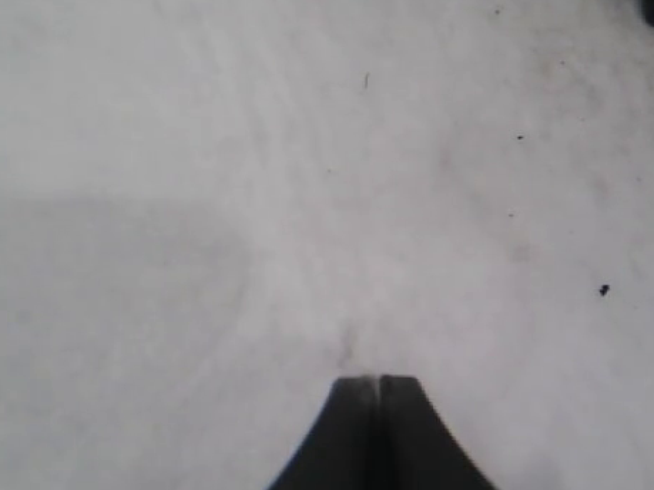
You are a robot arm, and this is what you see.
(1) Can you tell if the spot at 332,393 is closer to the camera than the spot at 268,118? Write 1 for yes and 0 for no.
Solution: 1
(2) How far does the spot at 527,382 lie from the point of view of this shot? Reply in plain English.
Solution: The camera is separated from the spot at 527,382 by 17.9 cm.
(3) Can you tell how far the spot at 260,56 is from the camera? Reply in plain English.
Solution: From the viewpoint of this photo, the spot at 260,56 is 20.0 cm away.
